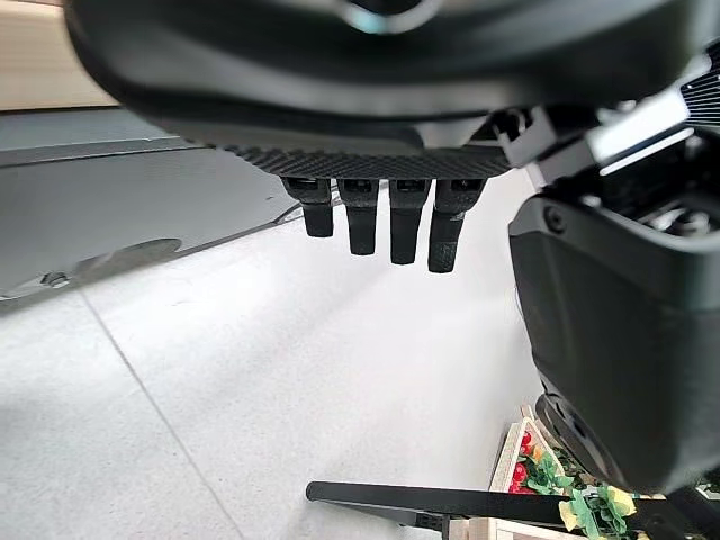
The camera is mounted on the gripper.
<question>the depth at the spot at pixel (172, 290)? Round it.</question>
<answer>57 cm</answer>
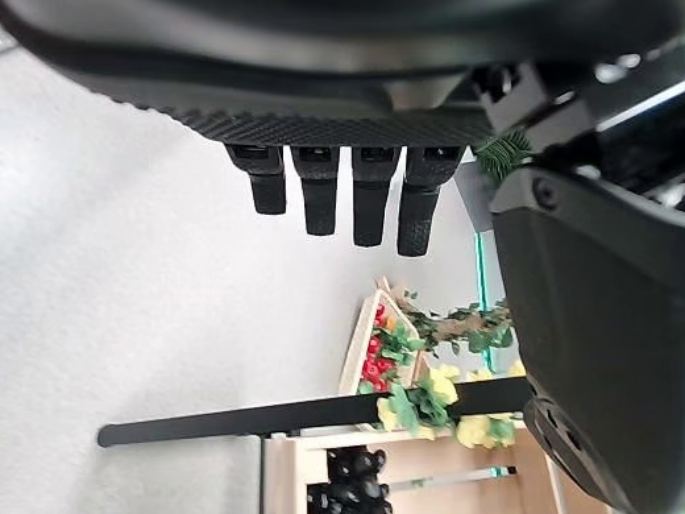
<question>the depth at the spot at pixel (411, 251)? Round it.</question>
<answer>17 cm</answer>
